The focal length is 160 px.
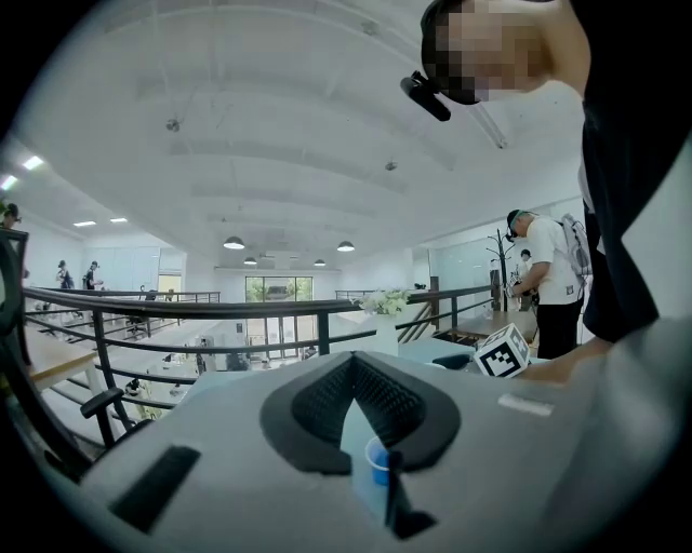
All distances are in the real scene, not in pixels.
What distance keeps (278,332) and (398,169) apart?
7.851 m

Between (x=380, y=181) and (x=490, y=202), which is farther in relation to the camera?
(x=380, y=181)

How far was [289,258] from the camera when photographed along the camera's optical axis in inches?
244.77

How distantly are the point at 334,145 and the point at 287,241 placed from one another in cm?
433.0

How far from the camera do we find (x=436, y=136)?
86.09 inches

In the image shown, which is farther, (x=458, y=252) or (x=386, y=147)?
(x=458, y=252)

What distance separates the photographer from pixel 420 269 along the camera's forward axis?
5.387m

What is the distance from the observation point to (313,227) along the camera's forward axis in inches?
220.69

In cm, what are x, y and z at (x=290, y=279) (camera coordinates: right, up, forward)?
(-245.7, -15.8, 637.4)

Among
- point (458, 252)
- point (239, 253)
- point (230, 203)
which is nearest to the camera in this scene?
point (230, 203)

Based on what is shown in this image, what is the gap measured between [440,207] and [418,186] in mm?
954

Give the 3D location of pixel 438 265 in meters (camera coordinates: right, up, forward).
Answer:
(3.017, 0.352, 5.247)

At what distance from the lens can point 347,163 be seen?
3.110 metres

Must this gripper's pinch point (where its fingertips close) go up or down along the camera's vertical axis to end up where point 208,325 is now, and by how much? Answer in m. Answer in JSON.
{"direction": "down", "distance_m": 1.637}

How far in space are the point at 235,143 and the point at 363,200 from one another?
11.316ft

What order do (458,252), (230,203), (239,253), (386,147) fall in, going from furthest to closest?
(239,253) → (458,252) → (230,203) → (386,147)

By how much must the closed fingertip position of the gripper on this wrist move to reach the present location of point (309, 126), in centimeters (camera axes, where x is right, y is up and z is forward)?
(-69.5, 253.3, 201.1)

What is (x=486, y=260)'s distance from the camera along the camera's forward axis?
12.624ft

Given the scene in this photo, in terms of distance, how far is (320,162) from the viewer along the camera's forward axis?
3.030m

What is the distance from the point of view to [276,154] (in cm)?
265.2

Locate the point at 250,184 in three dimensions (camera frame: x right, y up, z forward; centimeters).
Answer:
(-244.9, 222.5, 330.4)

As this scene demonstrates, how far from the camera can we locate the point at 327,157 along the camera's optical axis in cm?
288.8

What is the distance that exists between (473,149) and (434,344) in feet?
12.322

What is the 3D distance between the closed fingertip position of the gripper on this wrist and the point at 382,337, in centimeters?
51.4

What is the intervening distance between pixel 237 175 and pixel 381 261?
4724 millimetres

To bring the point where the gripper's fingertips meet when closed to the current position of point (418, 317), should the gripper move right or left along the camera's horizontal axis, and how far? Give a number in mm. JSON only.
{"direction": "right", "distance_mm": 1432}

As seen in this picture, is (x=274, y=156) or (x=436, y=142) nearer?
(x=436, y=142)
